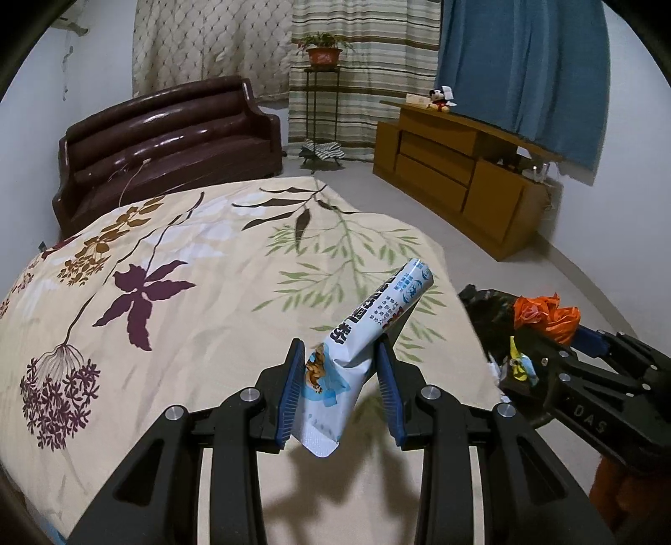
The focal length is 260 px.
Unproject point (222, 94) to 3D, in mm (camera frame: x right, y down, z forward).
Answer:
(-1082, -1729, 1730)

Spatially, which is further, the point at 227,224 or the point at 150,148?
the point at 150,148

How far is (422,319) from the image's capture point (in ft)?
0.68

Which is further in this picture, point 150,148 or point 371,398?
point 150,148

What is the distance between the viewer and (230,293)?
224mm

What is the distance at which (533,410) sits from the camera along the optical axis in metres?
0.26

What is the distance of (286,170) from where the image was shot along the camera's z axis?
83.93 inches

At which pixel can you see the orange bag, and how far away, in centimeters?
[544, 314], 12.7 centimeters

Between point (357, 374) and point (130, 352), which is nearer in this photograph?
point (357, 374)

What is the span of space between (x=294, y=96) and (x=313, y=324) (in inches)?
103.00

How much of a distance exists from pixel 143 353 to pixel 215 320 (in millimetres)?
76

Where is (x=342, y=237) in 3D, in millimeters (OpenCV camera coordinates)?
(4, -51, 296)

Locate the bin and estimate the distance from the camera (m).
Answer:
(486,301), 0.388 m

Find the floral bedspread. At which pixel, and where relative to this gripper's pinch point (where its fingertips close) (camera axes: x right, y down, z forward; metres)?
(176, 294), offset (-0.160, -0.023, 0.086)

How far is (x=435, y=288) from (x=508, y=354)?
0.28m

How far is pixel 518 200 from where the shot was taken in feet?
3.37

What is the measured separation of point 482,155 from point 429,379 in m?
1.46

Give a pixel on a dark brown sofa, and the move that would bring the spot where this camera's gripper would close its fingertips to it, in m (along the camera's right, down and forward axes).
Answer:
(167, 142), offset (-1.405, -1.176, 1.402)

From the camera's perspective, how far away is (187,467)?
0.156 feet

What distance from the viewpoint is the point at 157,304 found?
0.20 meters

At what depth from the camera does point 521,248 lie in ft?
4.50
